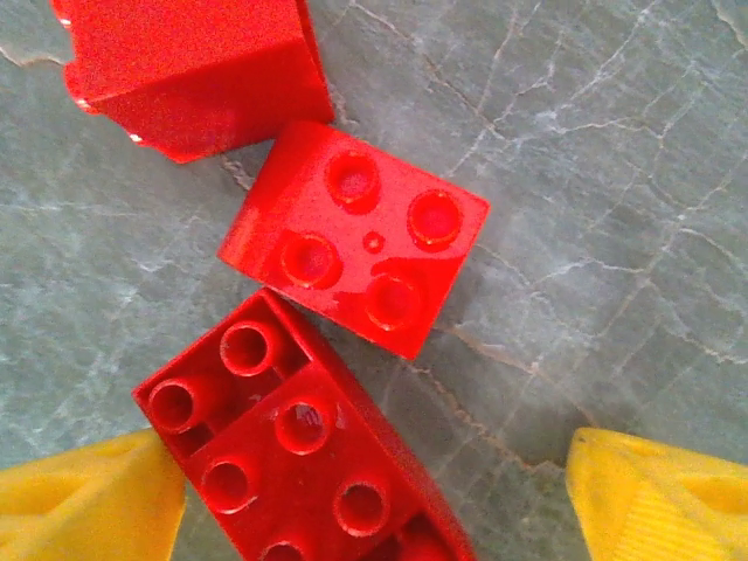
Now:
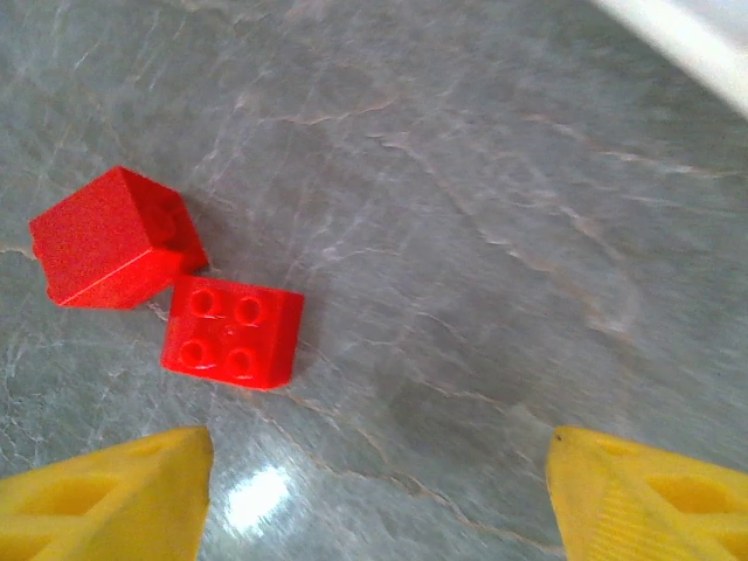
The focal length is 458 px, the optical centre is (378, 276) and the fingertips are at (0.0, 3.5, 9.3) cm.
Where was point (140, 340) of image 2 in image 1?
[203, 218]
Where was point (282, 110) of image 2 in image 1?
out of view
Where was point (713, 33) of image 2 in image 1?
out of view
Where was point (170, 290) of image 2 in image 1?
[266, 144]
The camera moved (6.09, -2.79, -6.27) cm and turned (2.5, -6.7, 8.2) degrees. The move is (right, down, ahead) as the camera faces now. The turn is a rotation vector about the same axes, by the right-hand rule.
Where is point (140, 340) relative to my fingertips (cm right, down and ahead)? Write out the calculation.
Match in image 1: (203, 218)
Lens distortion: small
Without the rotation = (203, 218) rotated by (-2.5, 6.7, -8.2) degrees = (258, 261)
Shift in x = 258 - 140 = 118 px
Pixels from centre = 258 - 378 = -120 px
Depth = (focal length * move right - pixels from centre * move ahead) / shift = (458 * 6.09 - (-120) * (-6.27)) / 118 = (2789.22 - 752.4) / 118 = 2036.82 / 118 = 17.3 cm
Right of the camera = (x - centre x) * depth / focal length = (140 - 378) * 17.3 / 458 = -9.0 cm
Down from the camera = (y - centre y) * depth / focal length = (340 - 276) * 17.3 / 458 = 2.4 cm
Offset = (right, down, depth) - fingertips = (-9.0, 2.4, 17.3) - (0.0, 3.5, 9.3) = (-9.0, -1.1, 8.0) cm
Between the fingers? no
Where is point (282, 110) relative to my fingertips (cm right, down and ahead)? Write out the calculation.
Match in image 1: out of view, so can't triangulate
Depth by eye: about 17.0 cm
Right of the camera = (x - centre x) * depth / focal length = (282 - 378) * 17.0 / 458 = -3.6 cm
Down from the camera = (y - centre y) * depth / focal length = (110 - 276) * 17.0 / 458 = -6.2 cm
Offset = (right, down, depth) - fingertips = (-3.6, -6.2, 17.0) - (0.0, 3.5, 9.3) = (-3.6, -9.7, 7.7) cm
Between the fingers? no
